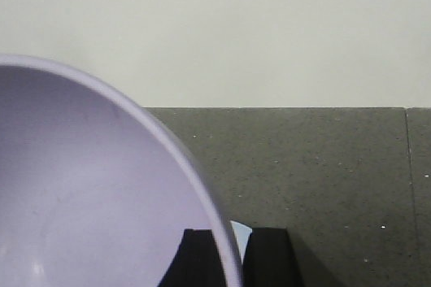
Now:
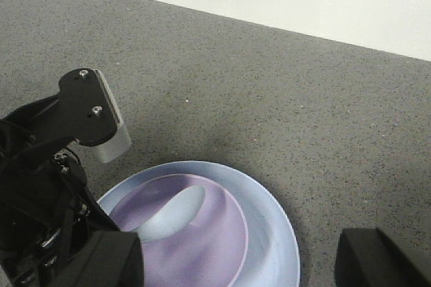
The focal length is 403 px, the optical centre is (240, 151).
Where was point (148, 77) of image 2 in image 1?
hidden
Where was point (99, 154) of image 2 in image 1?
moved
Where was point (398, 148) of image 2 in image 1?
[366, 178]
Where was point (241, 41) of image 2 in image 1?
[216, 122]
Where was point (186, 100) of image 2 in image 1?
hidden
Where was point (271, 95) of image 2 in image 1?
[248, 158]
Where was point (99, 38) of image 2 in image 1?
hidden
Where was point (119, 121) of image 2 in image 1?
moved
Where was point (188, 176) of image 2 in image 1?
hidden
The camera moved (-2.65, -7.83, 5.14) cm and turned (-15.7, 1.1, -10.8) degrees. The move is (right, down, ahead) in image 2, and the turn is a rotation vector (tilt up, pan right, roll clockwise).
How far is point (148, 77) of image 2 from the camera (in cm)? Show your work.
Match in image 1: hidden, so can't triangulate
Estimated depth ≈ 57.1 cm
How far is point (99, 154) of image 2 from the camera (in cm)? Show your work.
Match in image 1: it moved, so can't triangulate
Estimated depth ≈ 24.4 cm
